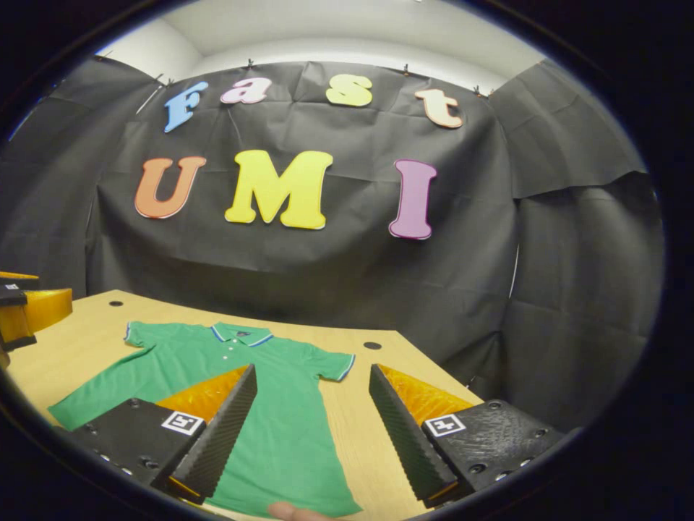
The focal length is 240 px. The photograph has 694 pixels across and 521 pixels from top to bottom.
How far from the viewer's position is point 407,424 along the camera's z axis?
0.075 m

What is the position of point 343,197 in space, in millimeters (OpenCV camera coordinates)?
(-9, -241, 754)

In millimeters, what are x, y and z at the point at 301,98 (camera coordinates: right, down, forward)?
(-159, -781, 742)

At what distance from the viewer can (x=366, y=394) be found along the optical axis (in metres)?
0.392

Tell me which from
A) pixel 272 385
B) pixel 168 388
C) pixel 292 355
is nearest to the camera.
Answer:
pixel 168 388

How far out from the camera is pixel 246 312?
74.6 cm

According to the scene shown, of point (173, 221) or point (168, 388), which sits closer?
point (168, 388)

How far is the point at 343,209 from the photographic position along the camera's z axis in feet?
2.476

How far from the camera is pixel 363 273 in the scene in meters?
0.775

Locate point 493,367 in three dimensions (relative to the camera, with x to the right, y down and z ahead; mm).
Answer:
(601, 462, 691)

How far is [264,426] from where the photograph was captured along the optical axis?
251 mm

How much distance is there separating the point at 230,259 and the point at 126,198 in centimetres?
60.4

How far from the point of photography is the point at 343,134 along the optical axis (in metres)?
0.760

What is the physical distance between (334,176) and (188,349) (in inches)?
28.96

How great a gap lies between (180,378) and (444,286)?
83.6 centimetres

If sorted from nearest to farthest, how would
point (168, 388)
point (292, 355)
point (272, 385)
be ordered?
point (168, 388) < point (272, 385) < point (292, 355)

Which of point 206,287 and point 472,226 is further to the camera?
point 472,226

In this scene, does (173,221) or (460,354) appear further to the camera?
(460,354)

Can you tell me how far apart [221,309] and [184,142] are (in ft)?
2.663

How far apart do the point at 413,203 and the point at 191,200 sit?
794 mm

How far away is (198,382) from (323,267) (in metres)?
0.540

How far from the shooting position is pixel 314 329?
2.361 ft

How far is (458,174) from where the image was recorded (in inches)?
30.37
